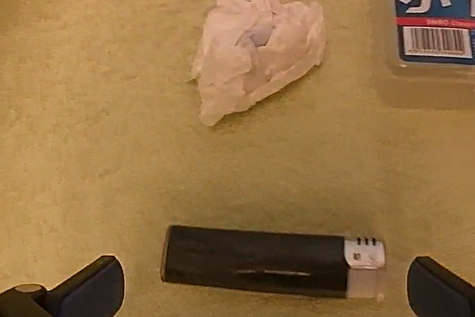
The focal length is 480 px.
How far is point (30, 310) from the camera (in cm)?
8.4
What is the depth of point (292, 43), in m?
0.190
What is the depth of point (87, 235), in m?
0.186
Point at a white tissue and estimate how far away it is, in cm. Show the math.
Position in the image: (259, 44)
Edge pixels: (191, 78), (317, 4)
Apparent size = sqrt((317 - 191)^2 + (78 - 4)^2) = 146 px
Actual size ≈ 6.2 cm
Distance = focal length * actual size / apparent size = 480 * 6.2 / 146 = 20.4 cm
